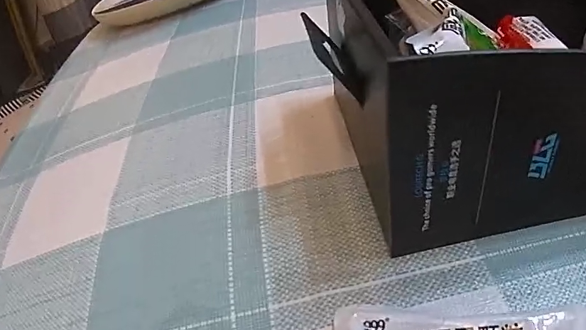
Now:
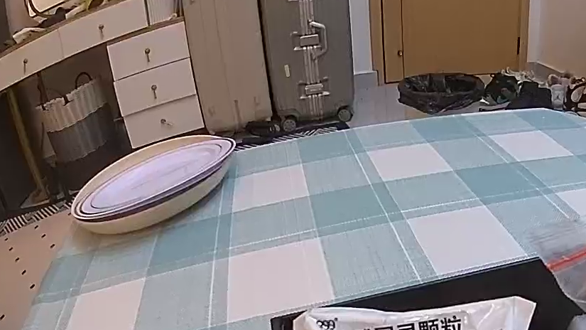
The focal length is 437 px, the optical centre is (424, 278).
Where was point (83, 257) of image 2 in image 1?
[97, 50]
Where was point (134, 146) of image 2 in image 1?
hidden
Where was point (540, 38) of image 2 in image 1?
out of view
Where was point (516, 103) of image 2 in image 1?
out of view
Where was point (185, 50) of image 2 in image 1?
out of view
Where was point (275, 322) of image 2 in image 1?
out of view
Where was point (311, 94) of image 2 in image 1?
out of view
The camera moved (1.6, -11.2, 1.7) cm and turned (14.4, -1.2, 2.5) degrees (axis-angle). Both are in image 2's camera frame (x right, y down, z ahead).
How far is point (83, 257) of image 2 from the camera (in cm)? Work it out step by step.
In image 1: (97, 50)
Lens distortion: too large to triangulate
Depth by eye ≈ 32.8 cm
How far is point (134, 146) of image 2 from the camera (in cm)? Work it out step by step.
In image 1: hidden, so can't triangulate
Depth by eye ≈ 149.2 cm
